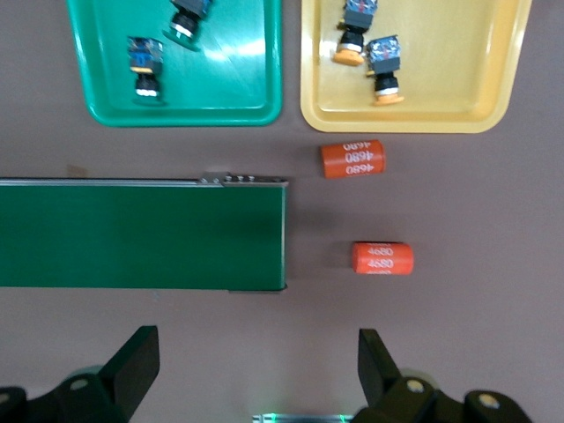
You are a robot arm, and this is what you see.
To face the green tray at (226, 84) head-on, the arm should shift in its camera frame up.
The lateral move that lines the hand up with the green tray at (226, 84) is 64 mm left.
The along-axis distance from the fingertips to the green tray at (226, 84) works out to 314 mm.
